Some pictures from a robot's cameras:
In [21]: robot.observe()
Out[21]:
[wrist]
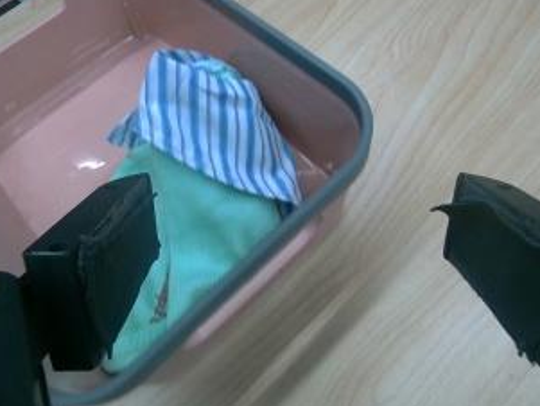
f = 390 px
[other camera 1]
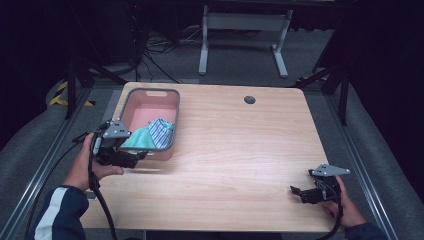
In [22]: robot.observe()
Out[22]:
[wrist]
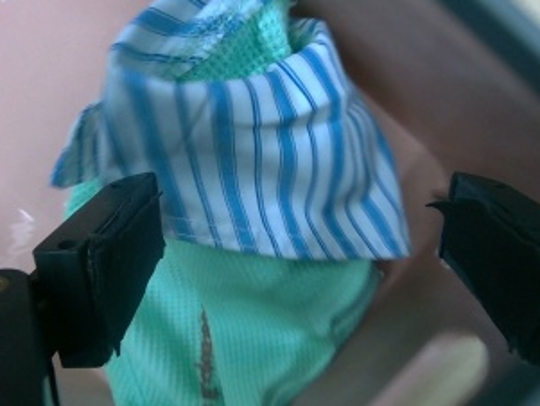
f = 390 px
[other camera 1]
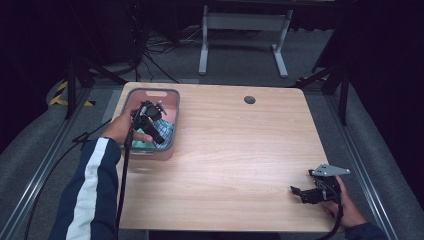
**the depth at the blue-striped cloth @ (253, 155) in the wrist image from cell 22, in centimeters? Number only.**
12.2

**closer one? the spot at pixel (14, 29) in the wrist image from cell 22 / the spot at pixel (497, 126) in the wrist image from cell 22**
spot at pixel (497, 126) in the wrist image from cell 22

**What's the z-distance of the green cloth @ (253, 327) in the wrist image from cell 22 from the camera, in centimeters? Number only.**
13.8

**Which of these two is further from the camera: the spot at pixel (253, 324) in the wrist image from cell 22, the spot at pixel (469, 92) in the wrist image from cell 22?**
spot at pixel (253, 324) in the wrist image from cell 22

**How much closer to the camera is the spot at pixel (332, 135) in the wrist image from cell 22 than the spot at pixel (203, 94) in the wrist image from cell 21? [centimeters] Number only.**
10.3

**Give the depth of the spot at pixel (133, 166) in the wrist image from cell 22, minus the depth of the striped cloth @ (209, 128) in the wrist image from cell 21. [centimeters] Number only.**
-10.7

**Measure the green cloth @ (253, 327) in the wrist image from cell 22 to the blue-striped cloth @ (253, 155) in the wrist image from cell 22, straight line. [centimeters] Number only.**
6.1

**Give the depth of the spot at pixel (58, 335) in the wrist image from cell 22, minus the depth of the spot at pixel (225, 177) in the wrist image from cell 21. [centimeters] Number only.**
-14.3

